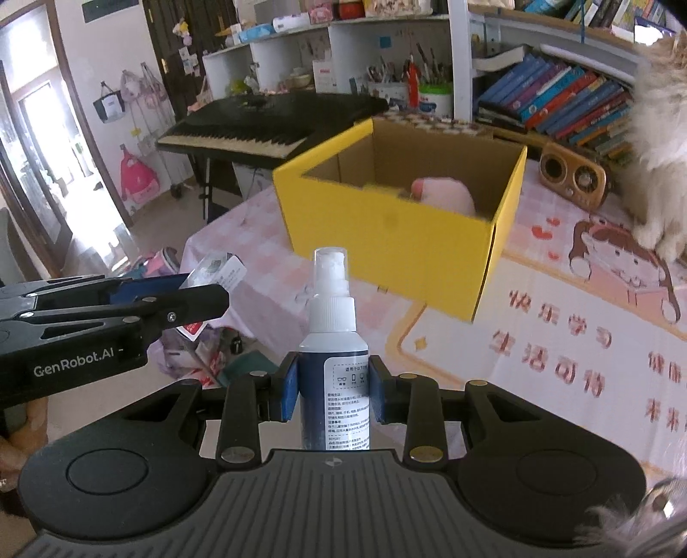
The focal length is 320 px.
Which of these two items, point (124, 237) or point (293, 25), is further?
point (124, 237)

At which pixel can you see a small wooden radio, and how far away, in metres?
(573, 173), 0.392 metres

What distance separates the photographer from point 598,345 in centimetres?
24.3

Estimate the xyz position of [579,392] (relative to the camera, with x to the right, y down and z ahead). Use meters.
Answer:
(0.229, 0.098, 0.217)

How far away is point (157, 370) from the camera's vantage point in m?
1.200

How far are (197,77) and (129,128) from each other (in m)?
0.736

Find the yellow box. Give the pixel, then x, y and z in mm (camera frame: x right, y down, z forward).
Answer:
(386, 240), at (51, -42, 294)

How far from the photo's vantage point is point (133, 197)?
2.110m

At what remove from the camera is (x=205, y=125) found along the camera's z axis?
3.259 ft

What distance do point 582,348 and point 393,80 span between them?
0.873 meters

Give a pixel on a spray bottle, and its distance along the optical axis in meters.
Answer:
[332,343], 0.123 meters

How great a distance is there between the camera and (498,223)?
9.02 inches

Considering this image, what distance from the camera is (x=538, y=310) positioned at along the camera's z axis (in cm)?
29.0

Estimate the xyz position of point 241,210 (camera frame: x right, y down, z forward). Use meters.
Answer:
(-0.150, -0.125, 0.517)

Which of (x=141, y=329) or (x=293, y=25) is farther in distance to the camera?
(x=293, y=25)

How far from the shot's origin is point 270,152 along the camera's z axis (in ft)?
2.250

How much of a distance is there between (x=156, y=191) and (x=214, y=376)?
1.894m

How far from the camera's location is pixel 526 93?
528 millimetres

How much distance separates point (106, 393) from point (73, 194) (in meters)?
2.153

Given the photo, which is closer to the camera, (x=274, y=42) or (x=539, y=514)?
(x=539, y=514)
